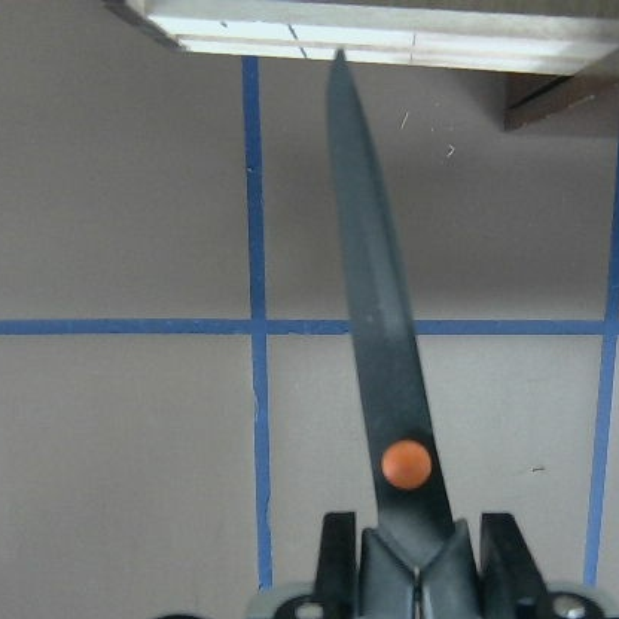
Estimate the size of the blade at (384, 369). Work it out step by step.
True span ≈ 10.7 cm
Endpoints: (328, 79), (423, 564)
Span in the image = sqrt((423 - 328)^2 + (564 - 79)^2) = 494 px
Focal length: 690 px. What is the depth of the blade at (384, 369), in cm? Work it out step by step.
Distance from the camera = focal length * true span / span in the image = 690 * 10.7 / 494 = 14.9 cm
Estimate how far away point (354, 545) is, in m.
0.145
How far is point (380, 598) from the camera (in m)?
0.139
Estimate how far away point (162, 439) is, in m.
0.465
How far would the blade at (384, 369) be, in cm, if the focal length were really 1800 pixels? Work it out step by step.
Distance from the camera = focal length * true span / span in the image = 1800 * 10.7 / 494 = 39.0 cm
